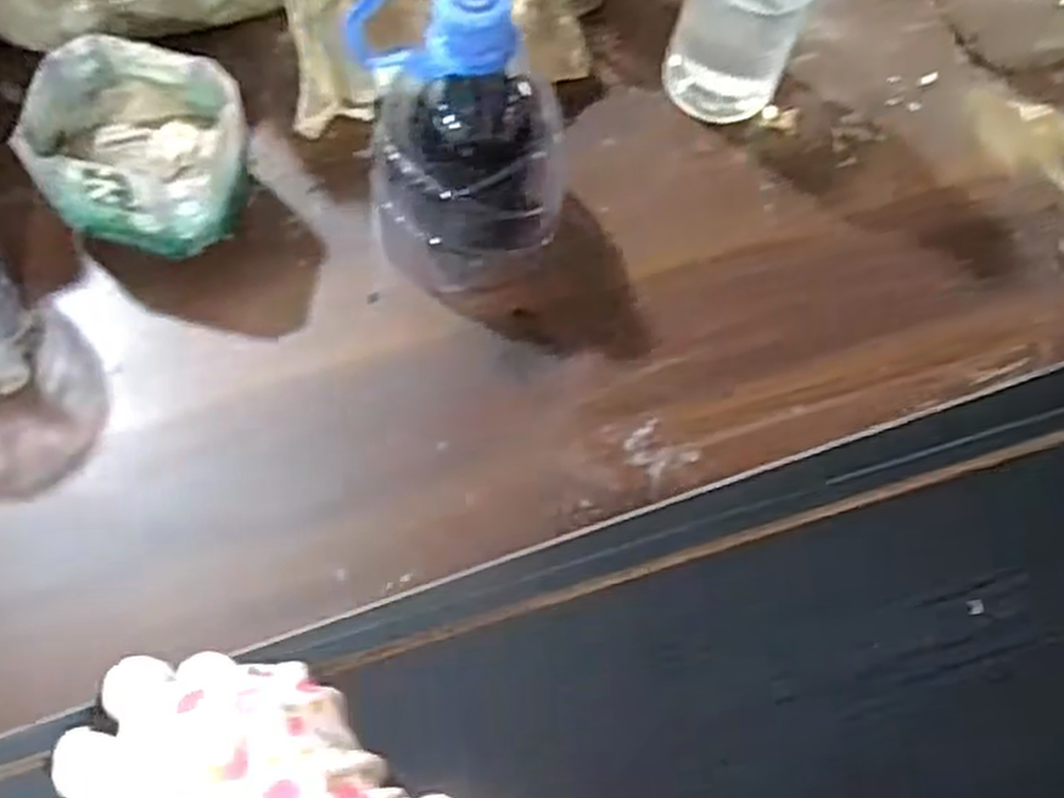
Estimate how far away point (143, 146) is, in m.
0.462
